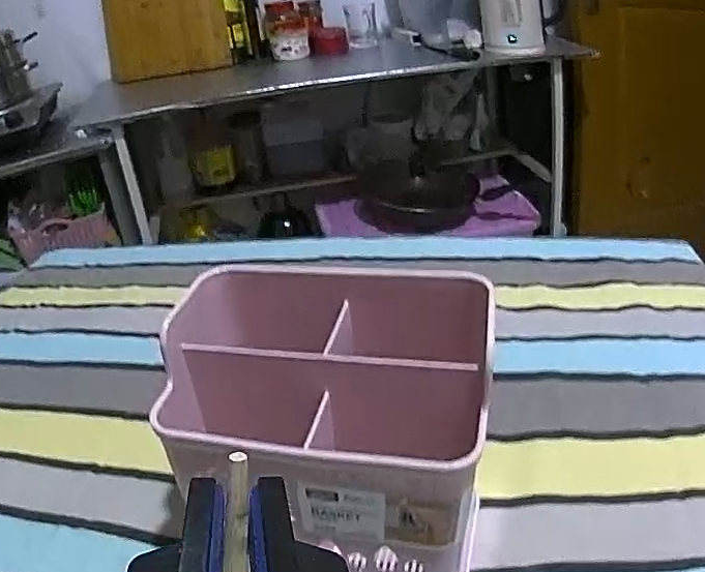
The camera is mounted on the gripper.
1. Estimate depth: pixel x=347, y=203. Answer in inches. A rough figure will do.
approximately 65 inches
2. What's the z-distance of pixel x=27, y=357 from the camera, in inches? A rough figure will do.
approximately 20 inches
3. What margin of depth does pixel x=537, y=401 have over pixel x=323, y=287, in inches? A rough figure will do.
approximately 4 inches
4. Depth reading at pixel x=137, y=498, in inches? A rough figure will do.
approximately 14 inches
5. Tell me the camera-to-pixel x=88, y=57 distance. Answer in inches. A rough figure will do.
approximately 60 inches
